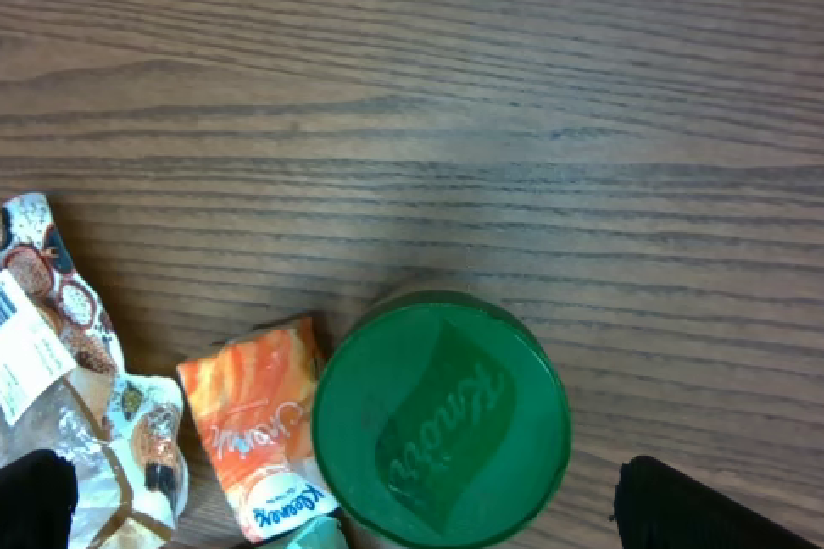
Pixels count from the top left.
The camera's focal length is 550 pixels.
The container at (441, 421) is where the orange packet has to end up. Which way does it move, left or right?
Right.

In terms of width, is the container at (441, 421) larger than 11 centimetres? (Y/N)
N.

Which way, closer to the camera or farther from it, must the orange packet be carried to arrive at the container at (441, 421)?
Closer.

